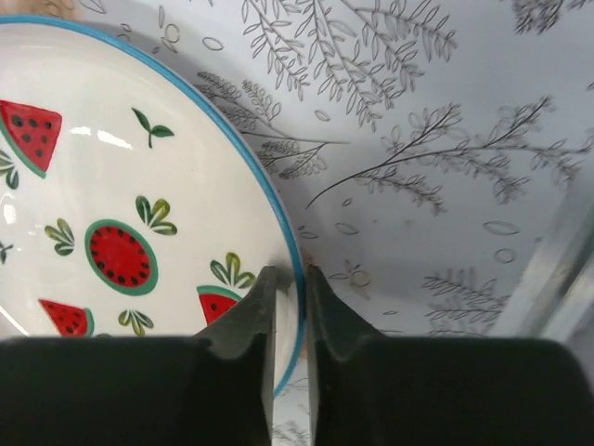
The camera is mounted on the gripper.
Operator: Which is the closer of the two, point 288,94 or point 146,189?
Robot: point 288,94
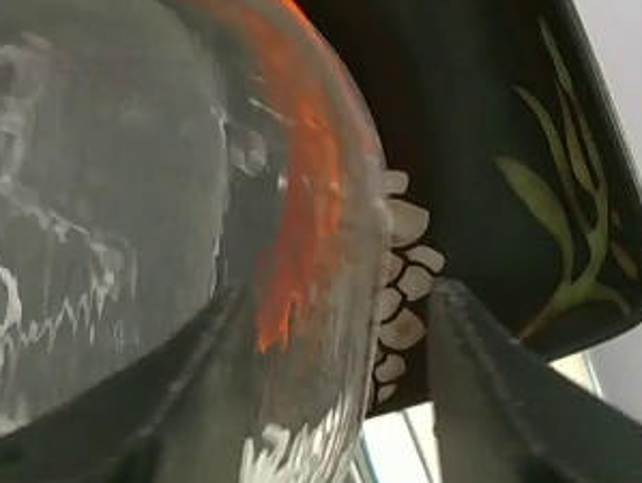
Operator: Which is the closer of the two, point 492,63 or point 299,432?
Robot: point 299,432
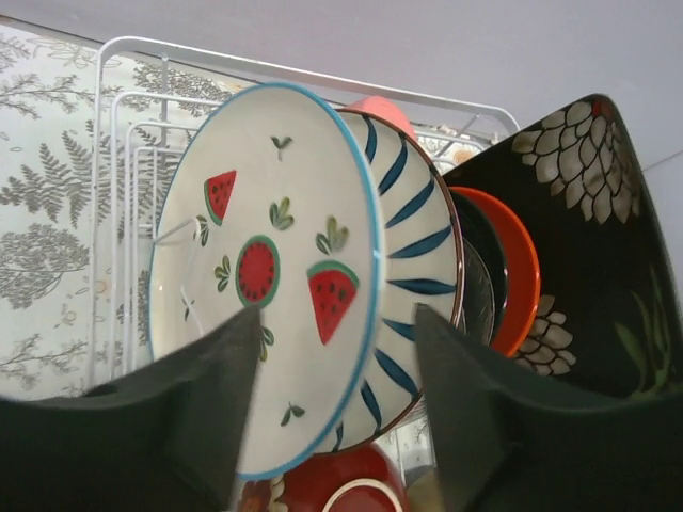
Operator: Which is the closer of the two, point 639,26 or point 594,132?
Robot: point 594,132
